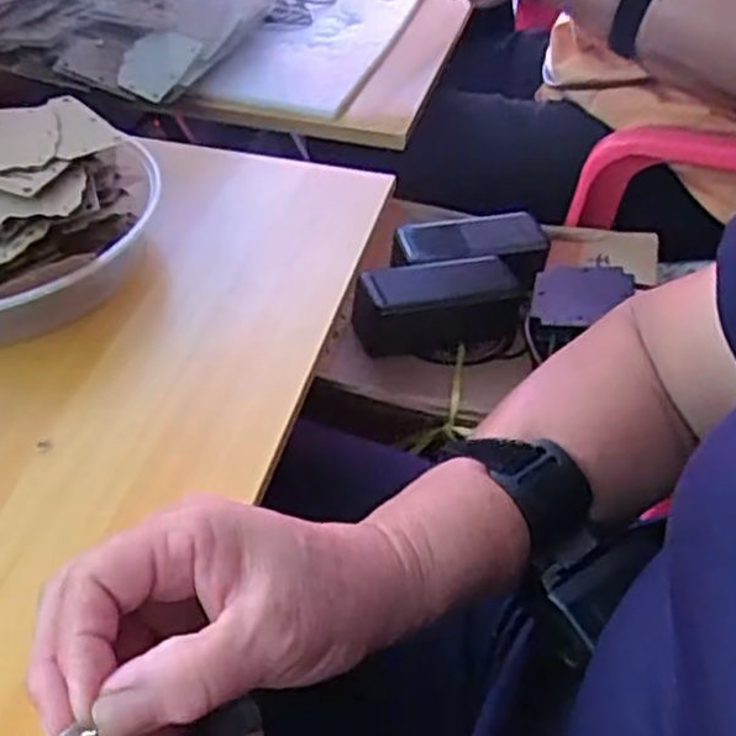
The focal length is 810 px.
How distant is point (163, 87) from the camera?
0.73m

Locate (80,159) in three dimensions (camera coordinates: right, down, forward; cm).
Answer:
(-17.4, -12.6, 48.0)

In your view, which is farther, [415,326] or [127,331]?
[415,326]

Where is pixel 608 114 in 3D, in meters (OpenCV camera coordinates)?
(0.232, -0.247, 0.816)

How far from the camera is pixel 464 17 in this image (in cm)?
98.8

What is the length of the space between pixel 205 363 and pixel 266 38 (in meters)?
0.51

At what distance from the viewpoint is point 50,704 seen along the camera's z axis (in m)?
0.24

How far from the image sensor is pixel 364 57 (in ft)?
2.81

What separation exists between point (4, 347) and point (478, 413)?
0.34 meters

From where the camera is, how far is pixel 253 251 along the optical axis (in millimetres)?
544

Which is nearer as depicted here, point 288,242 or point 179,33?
point 288,242

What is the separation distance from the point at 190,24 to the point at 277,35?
114 mm

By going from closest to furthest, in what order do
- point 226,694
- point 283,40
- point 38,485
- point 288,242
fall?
point 226,694
point 38,485
point 288,242
point 283,40

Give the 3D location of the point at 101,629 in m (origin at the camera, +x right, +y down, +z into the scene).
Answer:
(-0.081, 0.079, 0.239)

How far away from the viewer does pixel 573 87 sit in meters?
0.83

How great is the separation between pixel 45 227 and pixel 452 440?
0.33m

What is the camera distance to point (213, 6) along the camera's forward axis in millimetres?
817

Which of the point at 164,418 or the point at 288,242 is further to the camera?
the point at 288,242

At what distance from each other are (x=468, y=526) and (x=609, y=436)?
90 mm

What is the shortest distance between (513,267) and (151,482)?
1.319ft

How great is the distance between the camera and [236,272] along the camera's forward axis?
0.53 metres

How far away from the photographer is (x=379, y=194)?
589 millimetres

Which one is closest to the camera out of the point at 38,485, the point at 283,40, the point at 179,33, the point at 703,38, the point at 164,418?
the point at 38,485
